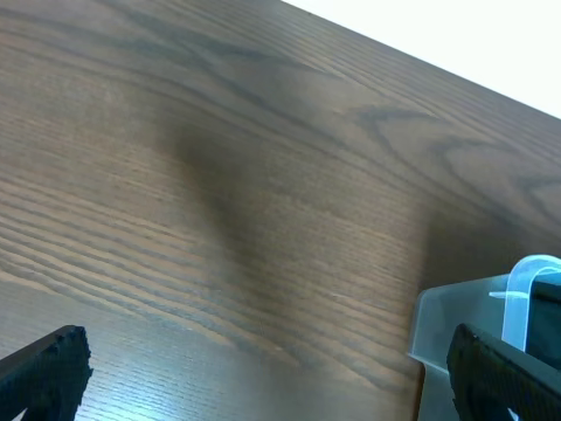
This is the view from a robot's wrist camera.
Operator: What is the depth value of point (181,138)?
Robot: Approximately 35.4 cm.
Operator: i need the depth for point (551,246)
Robot: Approximately 43.1 cm.
Operator: Of the two, point (316,77) and point (551,117), which one is farther back?
Robot: Point (551,117).
Operator: How far apart are point (551,117) and point (304,22) in real space, point to point?
Robot: Approximately 32.0 cm.
Operator: distance from camera to point (274,33)?
Robot: Approximately 40.3 cm.
Operator: Looking at this photo, what's the depth of point (353,178)?
Robot: Approximately 38.9 cm.
Operator: Compute the norm of the vector from point (316,77) to point (274,33).
Robot: Approximately 6.5 cm.
Operator: camera to point (304,22) distance pls
Robot: Approximately 41.5 cm.
